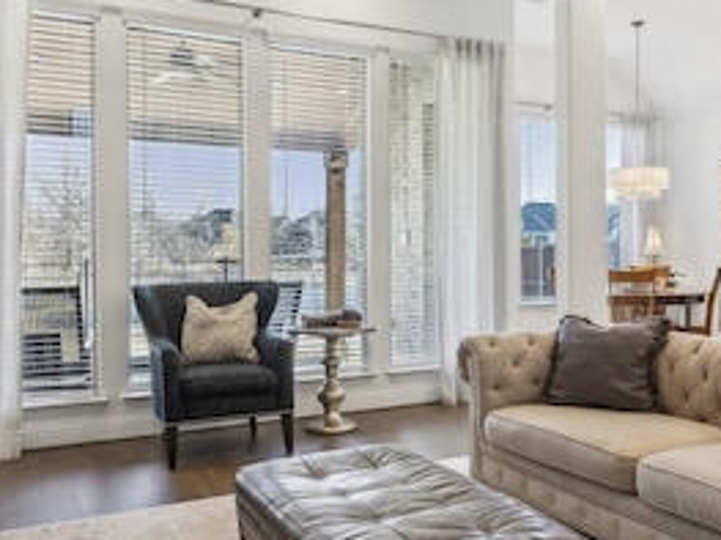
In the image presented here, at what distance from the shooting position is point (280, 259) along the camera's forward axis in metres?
5.98

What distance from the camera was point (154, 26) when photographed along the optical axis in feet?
18.3

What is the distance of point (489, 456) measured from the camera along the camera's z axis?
3.73 m

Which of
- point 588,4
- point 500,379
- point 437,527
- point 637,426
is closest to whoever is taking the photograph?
point 437,527

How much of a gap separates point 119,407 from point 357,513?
351cm

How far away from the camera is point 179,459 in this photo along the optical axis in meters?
4.89

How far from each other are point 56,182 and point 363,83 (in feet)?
7.06

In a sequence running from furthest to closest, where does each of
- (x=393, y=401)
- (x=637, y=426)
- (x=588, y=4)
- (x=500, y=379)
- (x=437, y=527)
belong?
(x=393, y=401), (x=588, y=4), (x=500, y=379), (x=637, y=426), (x=437, y=527)

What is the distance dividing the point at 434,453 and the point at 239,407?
1.14 meters

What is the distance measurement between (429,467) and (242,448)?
255 centimetres

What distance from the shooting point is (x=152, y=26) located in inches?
219

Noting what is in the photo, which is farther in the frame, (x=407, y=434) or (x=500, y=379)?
(x=407, y=434)

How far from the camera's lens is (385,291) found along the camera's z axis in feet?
20.3

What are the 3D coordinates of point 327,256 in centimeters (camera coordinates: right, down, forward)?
(-19, -10, 610)

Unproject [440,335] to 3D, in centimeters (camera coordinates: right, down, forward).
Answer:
(65, 51, 635)

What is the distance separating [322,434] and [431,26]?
3.15 metres

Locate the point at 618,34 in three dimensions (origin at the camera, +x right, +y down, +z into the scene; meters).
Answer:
(2.64, -2.41, 7.95)

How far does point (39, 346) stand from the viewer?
17.7ft

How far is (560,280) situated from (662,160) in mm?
4816

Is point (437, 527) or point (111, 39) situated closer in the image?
point (437, 527)

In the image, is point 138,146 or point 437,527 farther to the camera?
point 138,146

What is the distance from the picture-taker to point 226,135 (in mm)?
5787

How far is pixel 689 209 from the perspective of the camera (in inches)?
352
